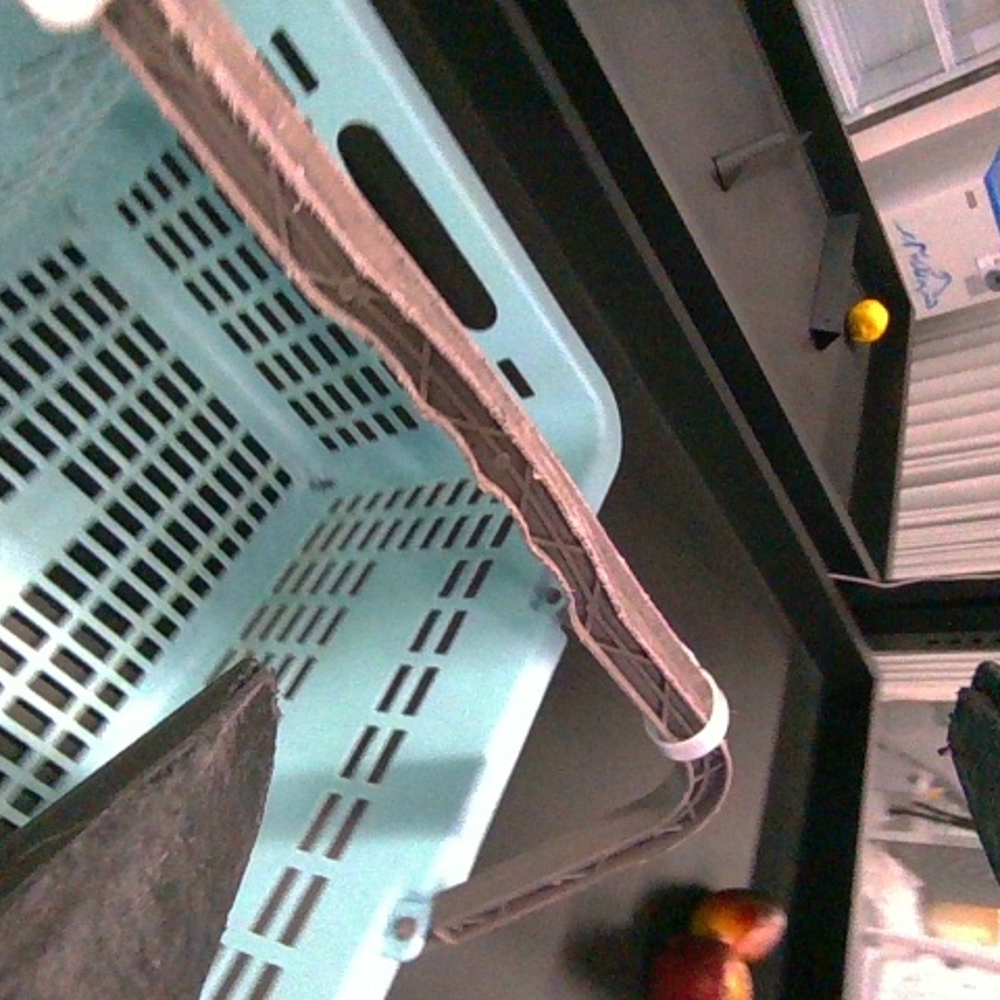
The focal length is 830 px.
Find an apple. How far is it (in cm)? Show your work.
Pixel: (736, 917)
Edges: (702, 902), (777, 942)
Apparent size = sqrt((777 - 702)^2 + (942 - 902)^2) = 85 px
Physical size: about 8.0 cm
Distance = focal length * physical size / apparent size = 830 * 8.0 / 85 = 78.1 cm
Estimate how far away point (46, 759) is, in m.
0.363
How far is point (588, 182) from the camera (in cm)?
70.9
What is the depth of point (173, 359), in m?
0.439
